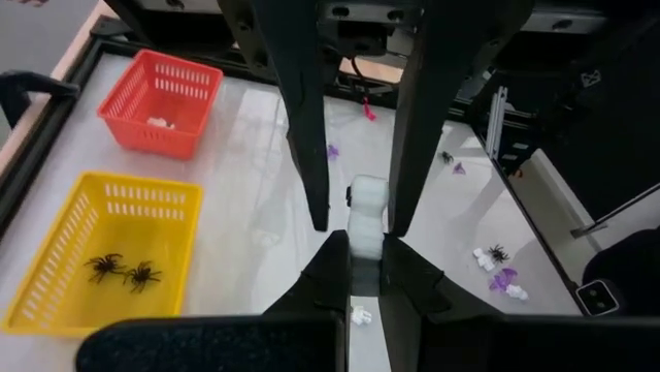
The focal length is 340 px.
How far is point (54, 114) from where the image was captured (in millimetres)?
407

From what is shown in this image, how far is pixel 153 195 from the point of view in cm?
34.9

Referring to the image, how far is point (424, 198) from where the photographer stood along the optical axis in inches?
21.34

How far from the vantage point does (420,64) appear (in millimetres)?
101

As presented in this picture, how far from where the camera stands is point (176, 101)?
1.643 feet

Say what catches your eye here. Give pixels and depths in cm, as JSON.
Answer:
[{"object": "white lumpy trinket", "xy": [366, 207], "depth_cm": 10.3}, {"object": "yellow basket", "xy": [72, 258], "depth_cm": 30.4}]

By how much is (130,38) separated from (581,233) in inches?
104.02

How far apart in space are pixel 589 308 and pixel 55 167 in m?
0.729

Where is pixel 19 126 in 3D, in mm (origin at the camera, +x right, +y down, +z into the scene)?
(-366, -73, 386)

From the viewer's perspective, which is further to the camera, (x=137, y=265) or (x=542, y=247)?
(x=542, y=247)

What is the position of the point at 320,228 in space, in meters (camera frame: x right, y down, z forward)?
(-0.004, 0.013, 0.107)

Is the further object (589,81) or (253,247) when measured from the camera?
(589,81)

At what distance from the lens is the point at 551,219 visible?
2.210 m

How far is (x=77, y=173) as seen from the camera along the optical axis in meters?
0.379

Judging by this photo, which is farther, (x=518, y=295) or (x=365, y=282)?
(x=518, y=295)

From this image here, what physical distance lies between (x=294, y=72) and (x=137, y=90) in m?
0.450

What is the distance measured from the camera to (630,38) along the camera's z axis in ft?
0.379

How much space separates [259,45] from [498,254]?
1.668 feet
